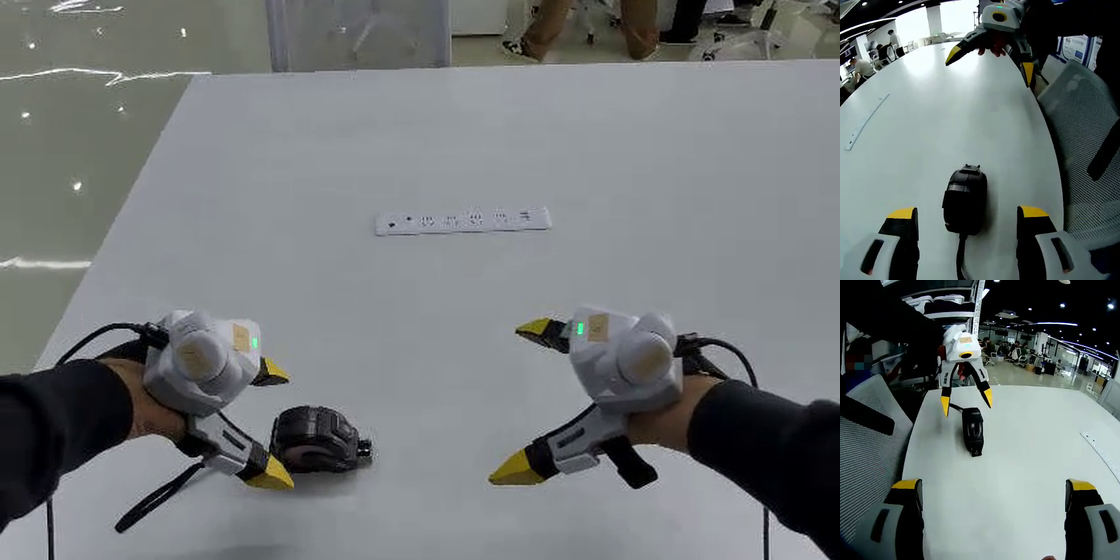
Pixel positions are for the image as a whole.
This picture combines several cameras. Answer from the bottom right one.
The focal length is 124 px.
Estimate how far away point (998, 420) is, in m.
0.406
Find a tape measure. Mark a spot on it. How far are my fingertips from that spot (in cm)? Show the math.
Where the fingertips would meet: pixel (994, 479), depth ≈ 12.5 cm
Tape measure: pixel (972, 429), depth ≈ 26.3 cm
Forward = object depth - fingertip depth = 26.3 - 12.5 = 13.8 cm
Right of the fingertips ≈ -4.2 cm
Down from the fingertips ≈ -4.9 cm
Distance = √(forward² + right² + down²) = √(13.8² + (-4.2)² + (-4.9)²) = 15.2 cm
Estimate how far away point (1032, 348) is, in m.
5.079
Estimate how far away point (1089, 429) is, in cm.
41.4
